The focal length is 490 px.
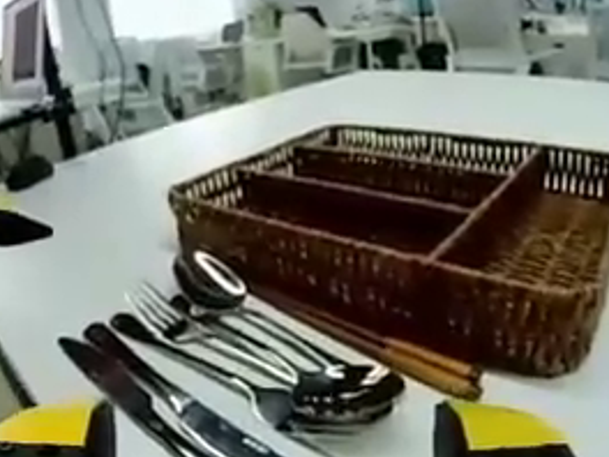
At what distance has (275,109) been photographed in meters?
1.00

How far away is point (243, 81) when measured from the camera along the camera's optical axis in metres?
3.90

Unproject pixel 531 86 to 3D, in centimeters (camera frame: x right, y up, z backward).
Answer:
(53.6, 32.2, -102.0)

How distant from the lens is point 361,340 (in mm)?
283

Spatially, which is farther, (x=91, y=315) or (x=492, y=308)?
(x=91, y=315)

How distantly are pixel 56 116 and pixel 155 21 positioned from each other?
12.082 ft

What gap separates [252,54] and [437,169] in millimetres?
3641

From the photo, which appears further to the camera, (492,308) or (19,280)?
(19,280)

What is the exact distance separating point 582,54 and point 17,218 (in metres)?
2.33

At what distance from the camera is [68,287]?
1.246ft

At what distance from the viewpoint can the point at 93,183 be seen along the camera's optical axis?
656 millimetres

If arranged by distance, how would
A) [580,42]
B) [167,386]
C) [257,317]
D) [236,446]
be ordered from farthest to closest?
[580,42], [257,317], [167,386], [236,446]

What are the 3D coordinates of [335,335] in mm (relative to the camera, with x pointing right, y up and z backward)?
(20, -65, -293)

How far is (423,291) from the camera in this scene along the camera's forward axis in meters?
0.27

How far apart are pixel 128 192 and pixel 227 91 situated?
3.65 metres

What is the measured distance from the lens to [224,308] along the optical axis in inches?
12.88

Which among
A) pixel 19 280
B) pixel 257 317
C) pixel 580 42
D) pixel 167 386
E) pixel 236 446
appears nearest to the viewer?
pixel 236 446

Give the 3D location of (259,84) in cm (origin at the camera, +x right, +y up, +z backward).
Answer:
(-35.0, 115.5, -378.4)

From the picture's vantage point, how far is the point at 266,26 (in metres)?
3.92

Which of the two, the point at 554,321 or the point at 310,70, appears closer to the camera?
the point at 554,321

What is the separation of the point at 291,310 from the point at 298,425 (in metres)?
0.10

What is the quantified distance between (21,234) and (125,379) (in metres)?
0.12

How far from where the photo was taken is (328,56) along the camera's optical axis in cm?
362.3
